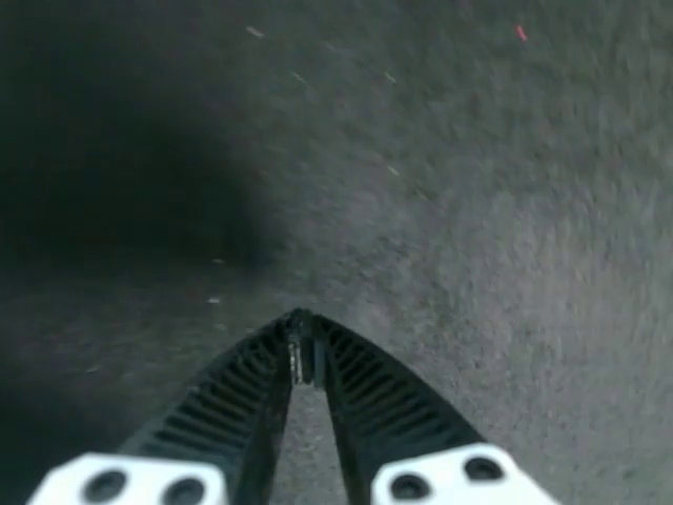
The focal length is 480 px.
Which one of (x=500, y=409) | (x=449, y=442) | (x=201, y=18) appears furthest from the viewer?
(x=500, y=409)

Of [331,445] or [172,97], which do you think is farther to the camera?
[331,445]

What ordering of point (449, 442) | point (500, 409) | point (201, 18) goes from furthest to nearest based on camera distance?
point (500, 409), point (201, 18), point (449, 442)

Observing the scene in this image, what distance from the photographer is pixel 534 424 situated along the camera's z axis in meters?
0.168

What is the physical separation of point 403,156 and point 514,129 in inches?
1.33

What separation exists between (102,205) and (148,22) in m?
0.054

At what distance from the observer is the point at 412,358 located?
16.0 centimetres

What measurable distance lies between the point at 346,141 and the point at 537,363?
9.9 centimetres

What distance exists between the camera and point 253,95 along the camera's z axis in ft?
0.447

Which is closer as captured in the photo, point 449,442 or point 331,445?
point 449,442

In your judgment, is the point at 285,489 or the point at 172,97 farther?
the point at 285,489

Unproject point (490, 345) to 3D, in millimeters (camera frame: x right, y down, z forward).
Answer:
(53, 33, 160)

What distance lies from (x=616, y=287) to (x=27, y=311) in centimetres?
18.8

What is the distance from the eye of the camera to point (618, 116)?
142 millimetres

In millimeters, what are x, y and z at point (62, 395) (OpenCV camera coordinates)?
(-89, 49, 159)

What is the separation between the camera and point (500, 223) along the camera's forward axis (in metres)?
0.149

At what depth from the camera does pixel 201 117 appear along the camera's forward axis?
13.7 cm

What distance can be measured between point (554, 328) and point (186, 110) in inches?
5.31

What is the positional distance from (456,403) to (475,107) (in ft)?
0.321

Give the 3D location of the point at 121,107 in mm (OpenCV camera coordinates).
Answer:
(-59, -39, 136)

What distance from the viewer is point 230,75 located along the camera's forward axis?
0.135 meters

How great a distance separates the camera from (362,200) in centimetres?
14.5

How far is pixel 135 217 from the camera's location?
0.474 feet
